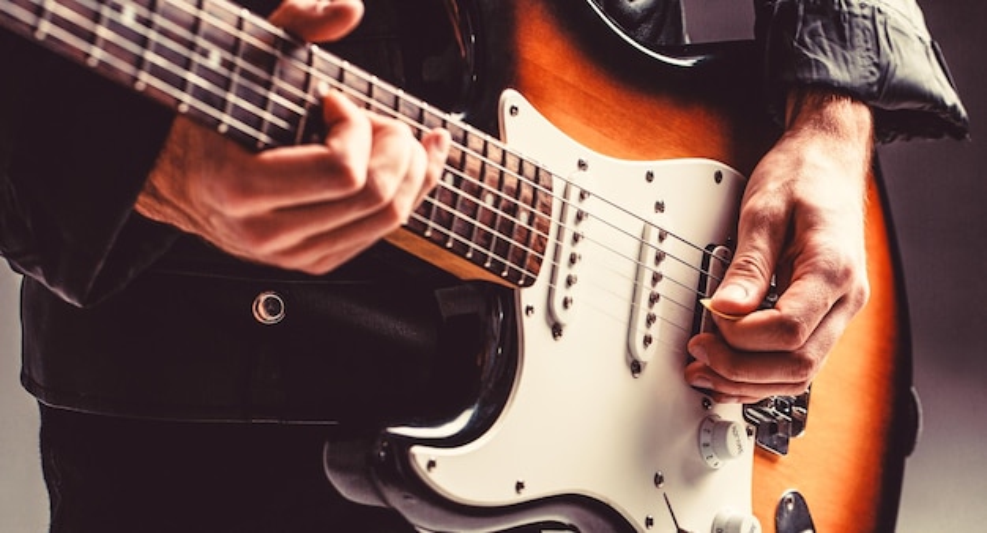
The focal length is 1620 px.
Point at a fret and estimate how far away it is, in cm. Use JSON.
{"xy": [254, 79], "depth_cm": 61.1}
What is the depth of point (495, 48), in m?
0.74
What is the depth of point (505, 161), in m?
0.71
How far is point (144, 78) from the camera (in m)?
0.58
